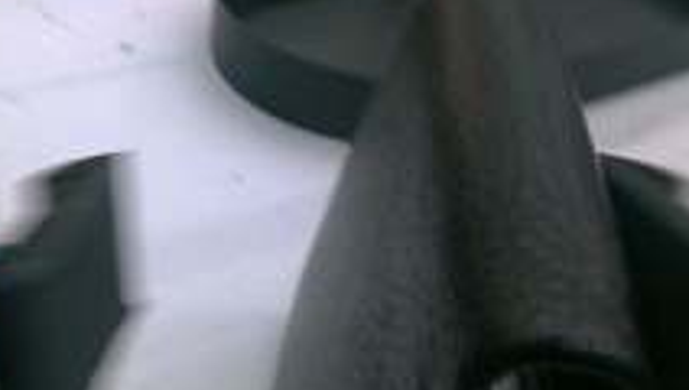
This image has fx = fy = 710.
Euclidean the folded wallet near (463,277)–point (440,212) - 1.4 centimetres
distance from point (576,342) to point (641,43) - 27.6 centimetres
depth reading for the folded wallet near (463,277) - 8.0 centimetres
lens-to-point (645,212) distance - 8.8 centimetres
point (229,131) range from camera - 27.1 centimetres
